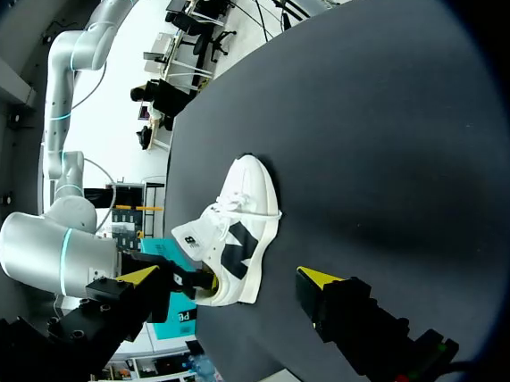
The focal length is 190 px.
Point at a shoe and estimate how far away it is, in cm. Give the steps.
Pixel: (235, 222)
Edges: (184, 251), (280, 218)
Apparent size = sqrt((280 - 184)**2 + (251 - 218)**2) = 102 px
True size ~ 15.4 cm
Distance from the camera = focal length * true size / apparent size = 190 * 15.4 / 102 = 28.7 cm
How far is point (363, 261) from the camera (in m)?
0.172
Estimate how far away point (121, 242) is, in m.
2.648
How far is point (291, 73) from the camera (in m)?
0.280
